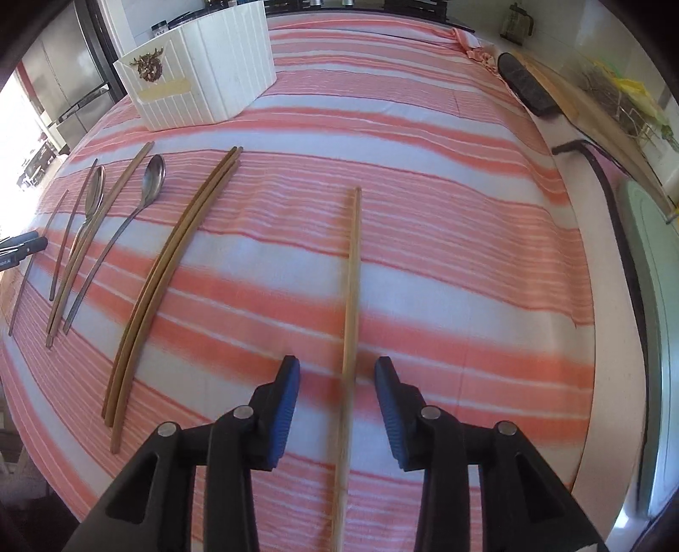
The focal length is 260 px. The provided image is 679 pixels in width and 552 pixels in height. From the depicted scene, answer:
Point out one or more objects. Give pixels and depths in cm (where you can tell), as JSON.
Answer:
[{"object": "dark mat", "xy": [526, 89]}, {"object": "large spoon", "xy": [149, 187], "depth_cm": 16.2}, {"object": "white ribbed utensil holder", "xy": [200, 72]}, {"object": "small spoon", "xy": [93, 195]}, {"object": "striped tablecloth", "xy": [446, 178], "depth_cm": 16.3}, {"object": "pale green appliance", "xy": [654, 340]}]

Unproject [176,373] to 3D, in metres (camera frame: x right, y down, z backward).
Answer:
(-0.089, 0.044, -0.122)

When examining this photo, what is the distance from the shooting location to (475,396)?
11.2cm

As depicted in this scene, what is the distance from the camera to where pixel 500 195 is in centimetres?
15.5

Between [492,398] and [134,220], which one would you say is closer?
[492,398]

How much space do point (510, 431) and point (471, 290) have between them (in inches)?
3.41

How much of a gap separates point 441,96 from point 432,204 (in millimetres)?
180

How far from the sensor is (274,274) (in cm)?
14.1

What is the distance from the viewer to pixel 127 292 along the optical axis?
0.461ft

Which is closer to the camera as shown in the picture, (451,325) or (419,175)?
(451,325)

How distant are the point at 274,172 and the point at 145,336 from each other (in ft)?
0.466

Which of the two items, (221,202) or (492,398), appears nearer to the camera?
(492,398)

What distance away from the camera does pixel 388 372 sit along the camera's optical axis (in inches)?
4.09

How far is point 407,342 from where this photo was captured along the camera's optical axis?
0.125 metres

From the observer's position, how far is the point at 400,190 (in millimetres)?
160

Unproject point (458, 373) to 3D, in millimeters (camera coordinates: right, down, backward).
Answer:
(62, 40, -118)

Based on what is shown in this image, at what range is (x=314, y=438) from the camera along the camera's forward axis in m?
0.110

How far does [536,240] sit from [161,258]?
0.837 feet
